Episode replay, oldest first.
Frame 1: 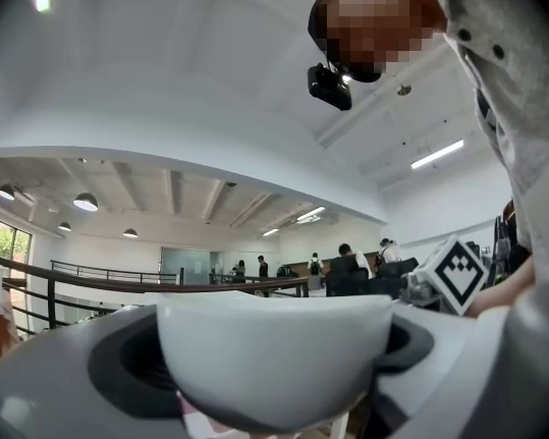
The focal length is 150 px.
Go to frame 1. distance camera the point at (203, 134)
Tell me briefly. 1.54 m, roughly.
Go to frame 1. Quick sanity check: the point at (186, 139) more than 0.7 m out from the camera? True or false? True
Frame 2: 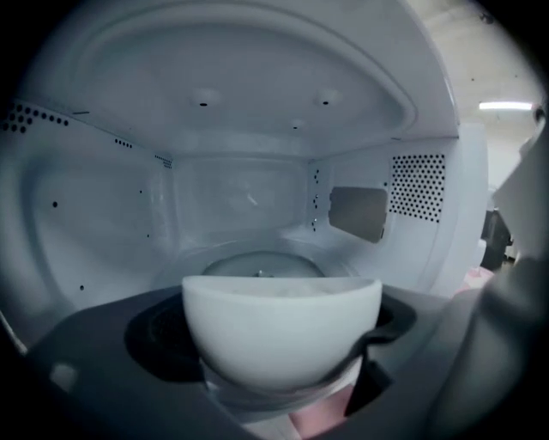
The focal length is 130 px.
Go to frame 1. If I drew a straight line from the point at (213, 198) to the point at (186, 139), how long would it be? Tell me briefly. 3.33 m
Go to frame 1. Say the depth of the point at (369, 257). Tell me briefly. Its depth is about 4.30 m.
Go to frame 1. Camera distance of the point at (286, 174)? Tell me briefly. About 2.07 m.
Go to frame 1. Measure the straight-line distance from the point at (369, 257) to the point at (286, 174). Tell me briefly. Looks like 3.98 m.
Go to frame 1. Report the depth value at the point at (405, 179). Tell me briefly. The point at (405, 179) sits about 3.76 m away.
